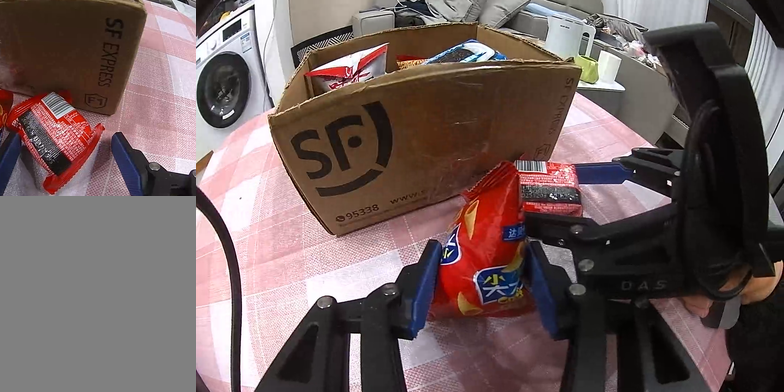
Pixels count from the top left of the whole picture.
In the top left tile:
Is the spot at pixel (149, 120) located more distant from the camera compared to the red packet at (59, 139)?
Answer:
Yes.
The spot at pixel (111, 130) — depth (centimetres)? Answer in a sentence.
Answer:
The camera is separated from the spot at pixel (111, 130) by 13.2cm.
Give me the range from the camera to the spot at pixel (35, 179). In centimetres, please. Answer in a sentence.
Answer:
Measured from the camera, the spot at pixel (35, 179) is 9.9cm away.
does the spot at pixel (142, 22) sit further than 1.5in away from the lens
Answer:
Yes.
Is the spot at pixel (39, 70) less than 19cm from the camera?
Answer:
Yes.
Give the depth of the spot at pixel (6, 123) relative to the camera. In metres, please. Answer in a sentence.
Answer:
Measured from the camera, the spot at pixel (6, 123) is 0.106m away.
